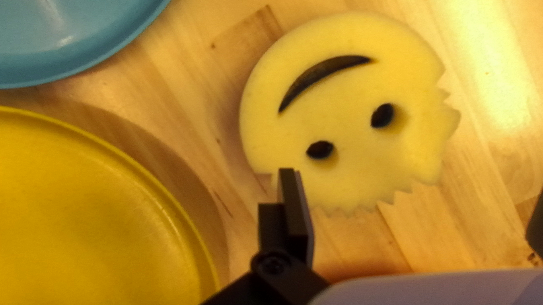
the yellow plate camera range	11 inches
width (the smiley-face sponge)	4 inches
the yellow plate at x=31, y=248 → the smiley-face sponge at x=357, y=105 length	9 inches
